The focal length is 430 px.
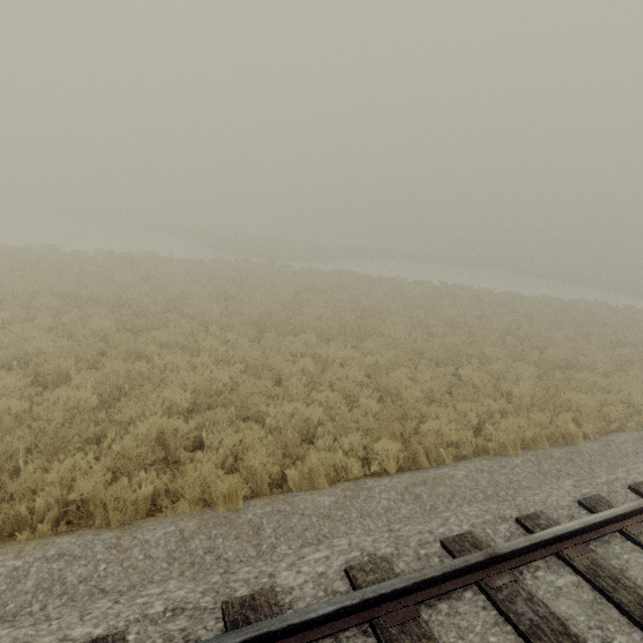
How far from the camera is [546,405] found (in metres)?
8.95

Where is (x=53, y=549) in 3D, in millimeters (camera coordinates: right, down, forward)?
(-2428, 2064, 4494)

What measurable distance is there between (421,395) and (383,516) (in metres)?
4.31

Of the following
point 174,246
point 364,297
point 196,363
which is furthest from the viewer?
point 174,246

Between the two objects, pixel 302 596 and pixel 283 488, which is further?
pixel 283 488

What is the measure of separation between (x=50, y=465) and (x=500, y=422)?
7.52 m

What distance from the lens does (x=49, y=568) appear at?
424 cm

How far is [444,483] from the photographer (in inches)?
232

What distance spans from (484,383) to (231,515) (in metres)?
7.09

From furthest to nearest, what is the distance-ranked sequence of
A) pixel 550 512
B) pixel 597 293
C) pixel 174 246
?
pixel 597 293 > pixel 174 246 > pixel 550 512

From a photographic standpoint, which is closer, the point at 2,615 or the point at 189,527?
the point at 2,615

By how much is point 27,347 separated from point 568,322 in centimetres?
2124

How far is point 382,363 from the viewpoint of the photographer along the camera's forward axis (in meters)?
11.0

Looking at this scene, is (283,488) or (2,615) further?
(283,488)

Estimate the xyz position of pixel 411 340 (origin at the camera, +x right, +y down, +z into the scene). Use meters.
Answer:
(2.90, 0.56, 13.43)

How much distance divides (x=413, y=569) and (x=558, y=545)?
1640mm

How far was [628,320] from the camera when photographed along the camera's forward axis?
70.7ft

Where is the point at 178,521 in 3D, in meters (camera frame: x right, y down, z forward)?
(-1.47, 2.08, 4.99)

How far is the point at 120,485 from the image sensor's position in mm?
5574

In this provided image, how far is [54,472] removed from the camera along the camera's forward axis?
5589mm

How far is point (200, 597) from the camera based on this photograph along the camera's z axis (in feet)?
12.6
